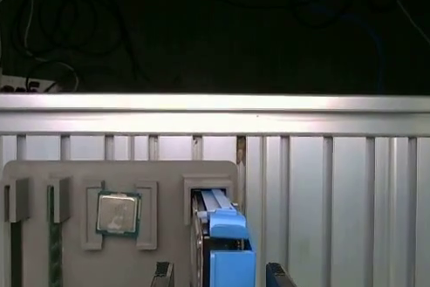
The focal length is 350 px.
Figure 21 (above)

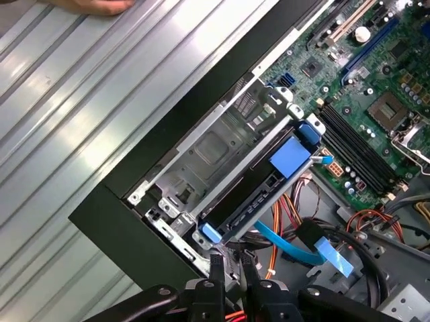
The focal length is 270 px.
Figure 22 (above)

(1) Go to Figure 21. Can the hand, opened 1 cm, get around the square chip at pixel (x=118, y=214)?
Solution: No.
